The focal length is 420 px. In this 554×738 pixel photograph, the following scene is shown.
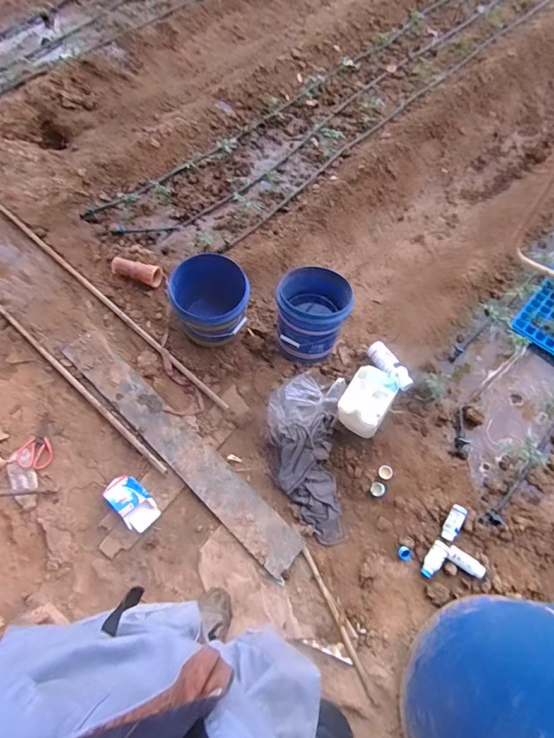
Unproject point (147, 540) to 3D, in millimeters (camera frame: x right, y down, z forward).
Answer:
(-420, 558, 1376)

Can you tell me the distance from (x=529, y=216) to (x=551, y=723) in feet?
6.540

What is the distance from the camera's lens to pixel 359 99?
230.5cm

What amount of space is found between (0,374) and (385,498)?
142.8 centimetres

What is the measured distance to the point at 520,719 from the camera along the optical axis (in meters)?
0.636

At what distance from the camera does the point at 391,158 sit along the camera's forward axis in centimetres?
206.8

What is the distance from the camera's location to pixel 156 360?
1.615 meters

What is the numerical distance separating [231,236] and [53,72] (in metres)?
1.304

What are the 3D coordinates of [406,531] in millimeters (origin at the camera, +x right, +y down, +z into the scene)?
(418, 523, 1367)

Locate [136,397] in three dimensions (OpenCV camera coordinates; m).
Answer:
(-0.511, 0.102, 1.544)

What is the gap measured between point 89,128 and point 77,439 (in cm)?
167.5

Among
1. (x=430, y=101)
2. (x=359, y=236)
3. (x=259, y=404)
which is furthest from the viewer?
(x=430, y=101)

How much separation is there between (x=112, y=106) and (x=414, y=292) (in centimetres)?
182.8

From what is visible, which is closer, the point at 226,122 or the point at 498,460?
the point at 498,460

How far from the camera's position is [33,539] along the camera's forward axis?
1.332 m

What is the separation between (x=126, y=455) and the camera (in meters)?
1.459

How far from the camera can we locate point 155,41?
231.3 cm

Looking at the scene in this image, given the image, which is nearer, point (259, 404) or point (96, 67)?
point (259, 404)

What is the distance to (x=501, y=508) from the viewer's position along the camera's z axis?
1.397m

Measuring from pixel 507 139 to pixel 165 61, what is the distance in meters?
1.922

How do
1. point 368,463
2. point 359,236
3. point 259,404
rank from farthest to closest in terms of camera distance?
point 359,236 → point 259,404 → point 368,463

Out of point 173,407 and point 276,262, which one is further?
point 276,262

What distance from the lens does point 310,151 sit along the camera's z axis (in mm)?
2130
